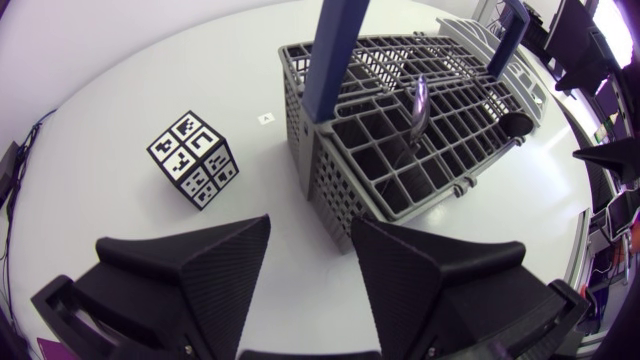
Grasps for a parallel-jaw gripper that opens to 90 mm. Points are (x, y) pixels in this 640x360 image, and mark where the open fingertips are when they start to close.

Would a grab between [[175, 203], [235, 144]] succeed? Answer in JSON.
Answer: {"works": true}

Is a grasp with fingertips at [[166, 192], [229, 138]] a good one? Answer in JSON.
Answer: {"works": true}

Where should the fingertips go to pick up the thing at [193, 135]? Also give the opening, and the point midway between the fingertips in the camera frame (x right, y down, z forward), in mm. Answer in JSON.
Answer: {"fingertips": [[162, 190], [229, 136]], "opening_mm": 88, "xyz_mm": [-113, -1, 203]}

